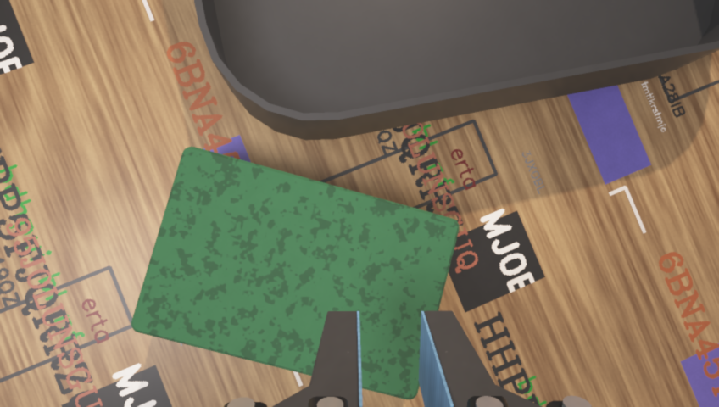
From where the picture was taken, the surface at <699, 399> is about 0.204 meters away.
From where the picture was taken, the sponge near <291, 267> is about 0.164 meters away.
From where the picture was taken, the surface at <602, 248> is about 0.204 meters away.
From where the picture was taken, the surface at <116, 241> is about 0.188 meters away.
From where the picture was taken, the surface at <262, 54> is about 0.193 meters away.
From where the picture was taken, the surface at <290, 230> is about 0.165 meters away.
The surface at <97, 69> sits 0.191 meters from the camera.
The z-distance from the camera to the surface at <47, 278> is 0.185 meters.
